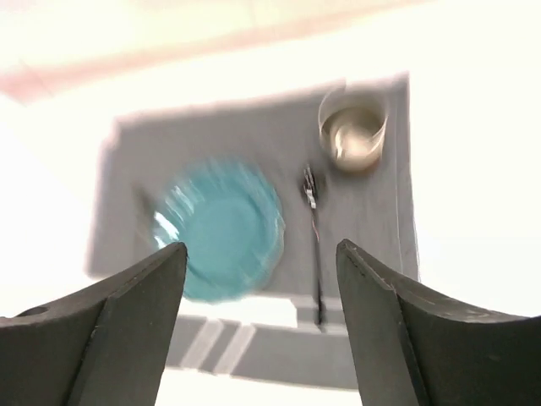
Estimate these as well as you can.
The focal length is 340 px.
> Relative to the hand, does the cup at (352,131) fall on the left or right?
right
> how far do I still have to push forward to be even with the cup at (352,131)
27.7 cm
